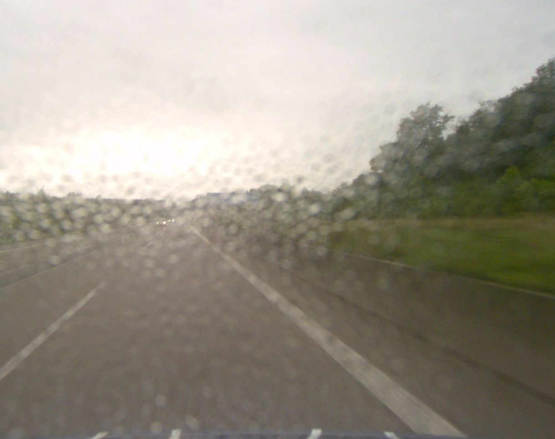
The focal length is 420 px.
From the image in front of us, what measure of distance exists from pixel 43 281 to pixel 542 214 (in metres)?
43.8

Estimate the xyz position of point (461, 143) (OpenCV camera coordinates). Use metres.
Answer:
(25.10, -11.04, 69.01)

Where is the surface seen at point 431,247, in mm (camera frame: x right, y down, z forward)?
(2515, 498, 8190)

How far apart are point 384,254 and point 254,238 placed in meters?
10.3

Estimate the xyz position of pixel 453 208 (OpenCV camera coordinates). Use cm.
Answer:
(1895, -124, 5441)

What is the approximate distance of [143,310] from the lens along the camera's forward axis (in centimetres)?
717

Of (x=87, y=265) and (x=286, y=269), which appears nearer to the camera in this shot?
(x=286, y=269)

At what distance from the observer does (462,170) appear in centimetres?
6816

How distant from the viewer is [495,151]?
60804 millimetres

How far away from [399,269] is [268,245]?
26.2 feet

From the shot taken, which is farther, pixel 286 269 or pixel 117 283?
pixel 286 269

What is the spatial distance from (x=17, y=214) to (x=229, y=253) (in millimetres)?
33478

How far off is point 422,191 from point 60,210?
52984 mm

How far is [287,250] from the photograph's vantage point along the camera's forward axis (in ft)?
39.9

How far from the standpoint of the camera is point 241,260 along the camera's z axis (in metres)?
15.4

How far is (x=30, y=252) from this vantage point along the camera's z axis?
19.6 metres

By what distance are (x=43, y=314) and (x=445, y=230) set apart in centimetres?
4166

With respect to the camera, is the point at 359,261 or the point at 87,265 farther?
the point at 87,265

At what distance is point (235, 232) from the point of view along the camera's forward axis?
23340 millimetres

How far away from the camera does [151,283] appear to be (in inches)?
403

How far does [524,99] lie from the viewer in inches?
2471

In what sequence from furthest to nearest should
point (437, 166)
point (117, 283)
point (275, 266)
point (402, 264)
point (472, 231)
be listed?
point (437, 166), point (472, 231), point (275, 266), point (117, 283), point (402, 264)

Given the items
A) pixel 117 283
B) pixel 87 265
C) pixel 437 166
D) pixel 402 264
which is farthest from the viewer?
pixel 437 166
